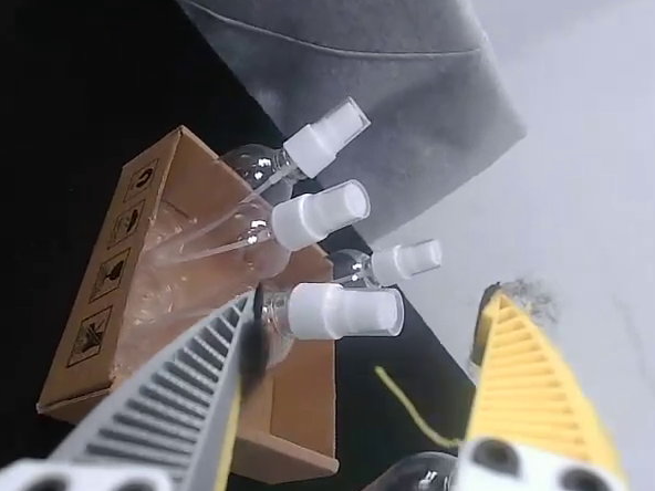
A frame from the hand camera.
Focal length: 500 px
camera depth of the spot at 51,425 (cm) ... 21.5
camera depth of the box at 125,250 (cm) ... 23.7
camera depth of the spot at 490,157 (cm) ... 59.8
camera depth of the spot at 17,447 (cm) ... 20.0
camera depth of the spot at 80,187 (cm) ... 27.0
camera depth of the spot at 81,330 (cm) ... 22.1
